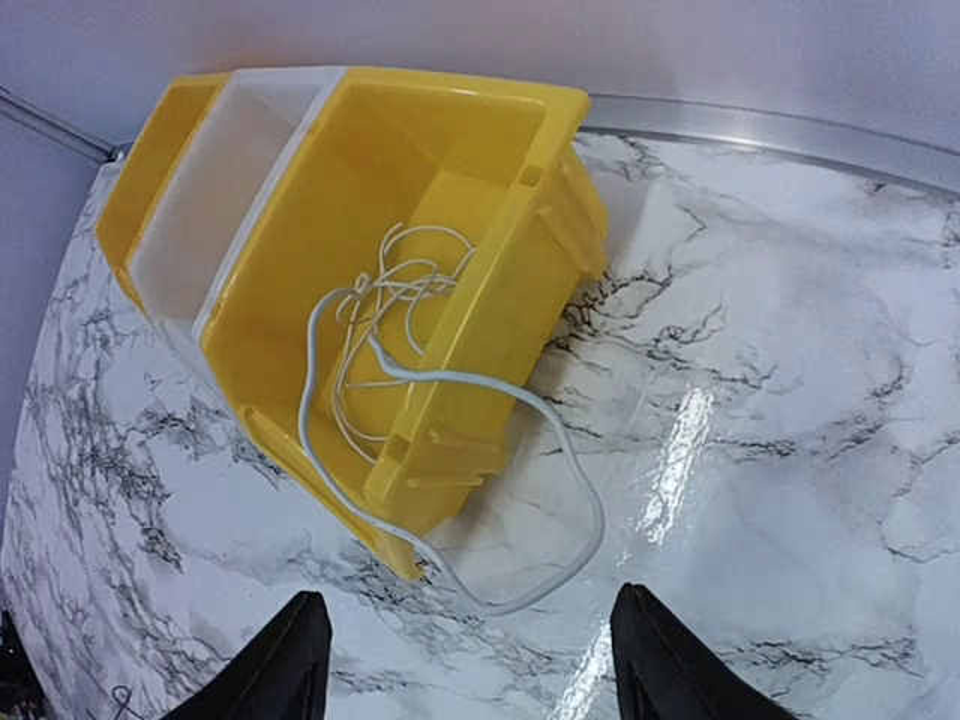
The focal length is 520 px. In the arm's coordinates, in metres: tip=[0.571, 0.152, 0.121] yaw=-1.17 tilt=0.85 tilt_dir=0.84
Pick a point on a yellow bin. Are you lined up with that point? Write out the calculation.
Yellow bin: at (471, 156)
Going straight down, the gripper lands at: (593, 563)
Error right in the picture ≈ -0.033 m
Error up in the picture ≈ 0.173 m
Picture right, in the arm's axes = (cos(yaw), sin(yaw)) = (cos(-1.17), sin(-1.17)) = (0.390, -0.921)
Picture up, in the arm's axes = (-sin(yaw), cos(yaw)) = (0.921, 0.390)
Move = error right · picture right + error up · picture up = -0.033 · (0.390, -0.921) + 0.173 · (0.921, 0.390) = (0.146, 0.098) m
Target = tip + move = (0.571, 0.152) + (0.146, 0.098) = (0.717, 0.250) m
Length of the move = √(0.146² + 0.098²) = 0.176 m
Lined up (within 0.02 m)? 0.176 ≥ 0.02, so no
